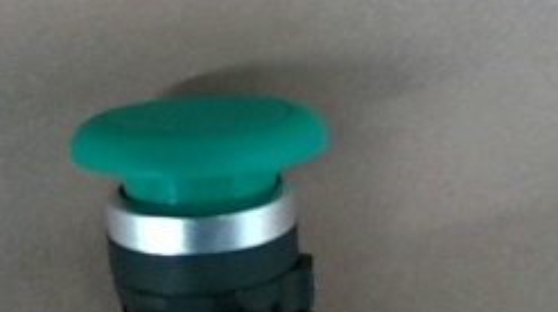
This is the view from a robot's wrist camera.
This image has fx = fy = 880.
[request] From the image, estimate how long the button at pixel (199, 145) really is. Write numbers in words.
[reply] four centimetres
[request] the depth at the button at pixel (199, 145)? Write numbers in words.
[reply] twelve centimetres
